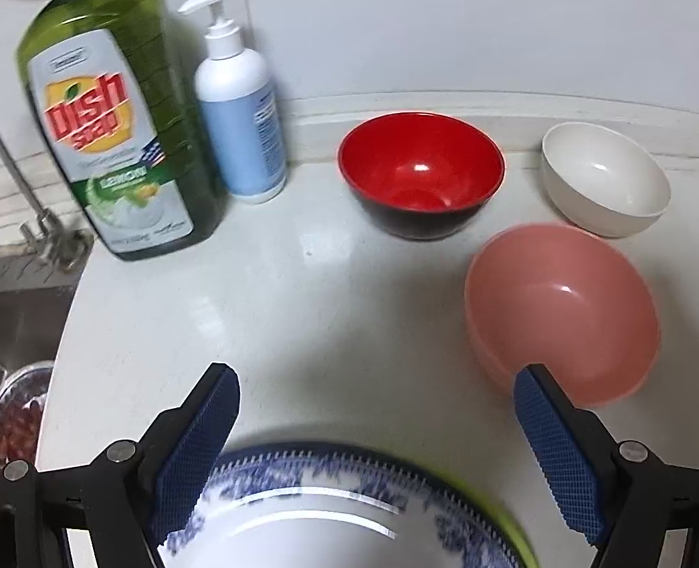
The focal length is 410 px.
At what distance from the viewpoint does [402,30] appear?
298 mm

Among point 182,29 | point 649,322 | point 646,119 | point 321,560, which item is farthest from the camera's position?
point 646,119

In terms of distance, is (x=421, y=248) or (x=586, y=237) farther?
(x=421, y=248)

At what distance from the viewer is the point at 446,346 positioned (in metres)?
0.27

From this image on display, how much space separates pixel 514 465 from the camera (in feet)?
0.70

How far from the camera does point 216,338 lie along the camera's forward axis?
278 mm

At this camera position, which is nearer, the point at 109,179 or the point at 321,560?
the point at 321,560

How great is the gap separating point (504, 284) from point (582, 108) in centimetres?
25.2

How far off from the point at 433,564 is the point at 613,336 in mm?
182

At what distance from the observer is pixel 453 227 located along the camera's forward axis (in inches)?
11.17

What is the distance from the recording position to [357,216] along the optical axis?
1.120 ft

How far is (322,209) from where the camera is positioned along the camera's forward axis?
34.9cm

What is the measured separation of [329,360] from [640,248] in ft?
0.95

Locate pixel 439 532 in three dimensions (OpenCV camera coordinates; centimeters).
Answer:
(4.3, 12.7, 17.8)

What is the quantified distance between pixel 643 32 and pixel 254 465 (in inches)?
19.56

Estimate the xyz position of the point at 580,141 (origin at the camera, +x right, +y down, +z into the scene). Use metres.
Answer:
(0.222, -0.136, 0.334)

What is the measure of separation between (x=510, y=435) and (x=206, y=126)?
12.03 inches

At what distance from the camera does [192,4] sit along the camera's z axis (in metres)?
0.21

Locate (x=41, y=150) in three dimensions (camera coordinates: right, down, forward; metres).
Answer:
(-0.348, -0.141, 0.346)

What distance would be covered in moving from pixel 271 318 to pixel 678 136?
510 mm

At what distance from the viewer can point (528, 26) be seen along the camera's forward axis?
0.29 metres

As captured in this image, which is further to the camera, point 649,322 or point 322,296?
point 322,296

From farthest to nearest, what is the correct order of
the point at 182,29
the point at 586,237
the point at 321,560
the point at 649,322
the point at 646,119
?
the point at 646,119 → the point at 182,29 → the point at 586,237 → the point at 649,322 → the point at 321,560
